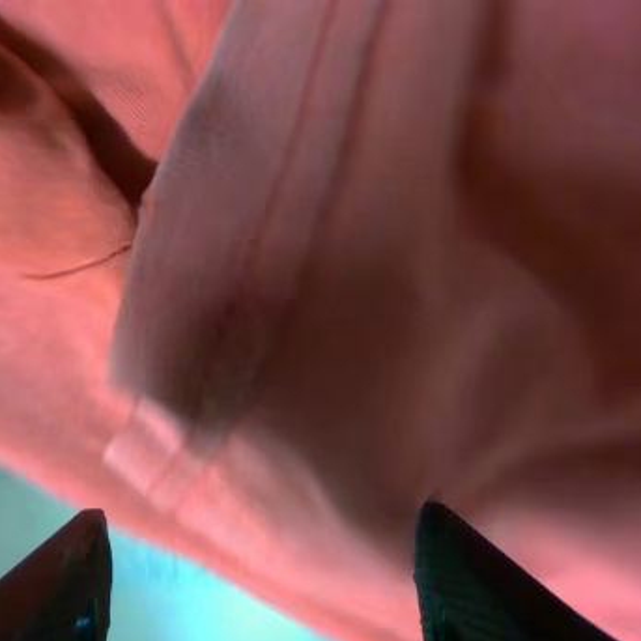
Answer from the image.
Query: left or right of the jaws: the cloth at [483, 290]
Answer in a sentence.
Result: The side of the gripper that the cloth at [483, 290] is on is the right.
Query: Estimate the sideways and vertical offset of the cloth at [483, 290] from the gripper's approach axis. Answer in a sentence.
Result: The alignment correction needed for the cloth at [483, 290] in the end effector's frame is 1.6 inches right and 1.3 inches up.
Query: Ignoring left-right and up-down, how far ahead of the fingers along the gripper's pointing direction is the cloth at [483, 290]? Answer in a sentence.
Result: In the pointing direction, the distance still to close between the jaws and the cloth at [483, 290] is 1.2 inches.
